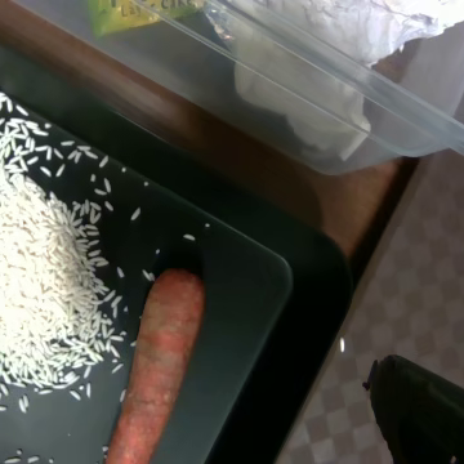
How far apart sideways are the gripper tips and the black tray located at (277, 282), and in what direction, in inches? 2.2 in right.
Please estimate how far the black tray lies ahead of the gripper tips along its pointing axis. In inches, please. 4.7 in.
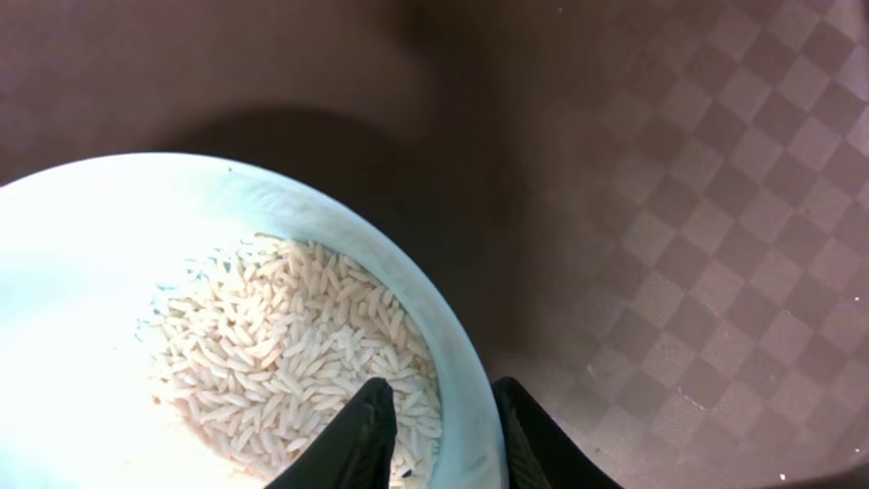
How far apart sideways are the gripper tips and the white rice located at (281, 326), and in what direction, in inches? 1.5 in left.
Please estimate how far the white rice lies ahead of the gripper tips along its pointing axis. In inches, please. 0.6 in.
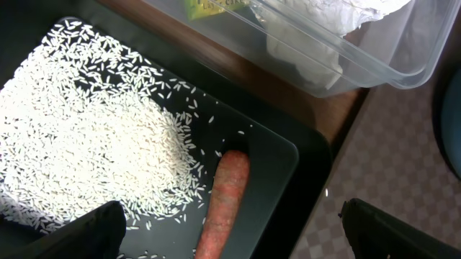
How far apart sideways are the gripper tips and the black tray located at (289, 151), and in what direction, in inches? 2.2 in right.
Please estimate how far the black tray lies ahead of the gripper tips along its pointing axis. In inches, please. 4.8 in.
